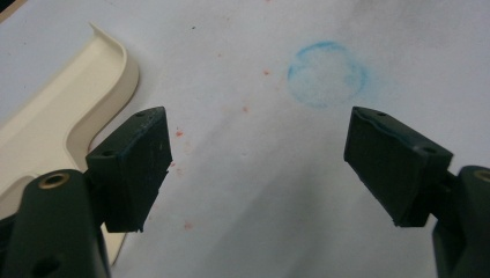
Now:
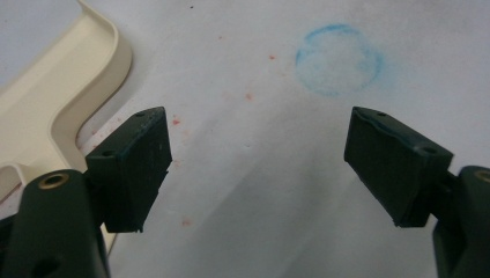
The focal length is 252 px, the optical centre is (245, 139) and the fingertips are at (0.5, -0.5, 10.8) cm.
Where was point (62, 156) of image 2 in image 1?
[75, 166]
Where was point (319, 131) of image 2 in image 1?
[309, 140]
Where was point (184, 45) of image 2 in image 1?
[186, 63]
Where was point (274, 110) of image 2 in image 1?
[268, 121]
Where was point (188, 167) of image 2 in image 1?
[190, 175]
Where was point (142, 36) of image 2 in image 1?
[148, 55]
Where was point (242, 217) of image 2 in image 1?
[239, 220]
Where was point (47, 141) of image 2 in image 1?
[63, 153]
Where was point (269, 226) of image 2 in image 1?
[265, 228]
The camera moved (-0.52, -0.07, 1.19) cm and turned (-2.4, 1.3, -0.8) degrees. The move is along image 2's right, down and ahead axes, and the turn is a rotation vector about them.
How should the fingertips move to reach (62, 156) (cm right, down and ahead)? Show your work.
Same point in image 1: (75, 166)
Lens distortion: small
Without the rotation = (75, 166) rotated by (2.4, -1.3, 0.8) degrees = (67, 153)
Shift in x = 67 - 62 = 5 px, too small to triangulate
Estimated depth ~ 13.3 cm
Right of the camera = (x - centre x) * depth / focal length = (62 - 245) * 13.3 / 252 = -9.7 cm
Down from the camera = (y - centre y) * depth / focal length = (156 - 139) * 13.3 / 252 = 0.9 cm
Offset = (right, down, depth) - fingertips = (-9.7, 0.9, 13.3) - (0.5, -0.5, 10.8) = (-10.2, 1.4, 2.5) cm
Between the fingers? no
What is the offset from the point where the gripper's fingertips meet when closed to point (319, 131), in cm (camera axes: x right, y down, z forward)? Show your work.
Same point in image 1: (309, 140)
Lens distortion: small
Without the rotation = (309, 140) rotated by (2.4, -1.3, 0.8) degrees = (303, 130)
Shift in x = 303 - 319 = -16 px
Pixels from centre = 303 - 245 = 58 px
Depth = (focal length * move right - pixels from centre * move ahead) / shift = (252 * (-0.52) - 58 * 1.19) / (-16) = (-131.04 - 69.02) / (-16) = -200.06 / (-16) = 12.5 cm
Right of the camera = (x - centre x) * depth / focal length = (319 - 245) * 12.5 / 252 = 3.7 cm
Down from the camera = (y - centre y) * depth / focal length = (131 - 139) * 12.5 / 252 = -0.4 cm
Offset = (right, down, depth) - fingertips = (3.7, -0.4, 12.5) - (0.5, -0.5, 10.8) = (3.2, 0.1, 1.7) cm
Between the fingers? no
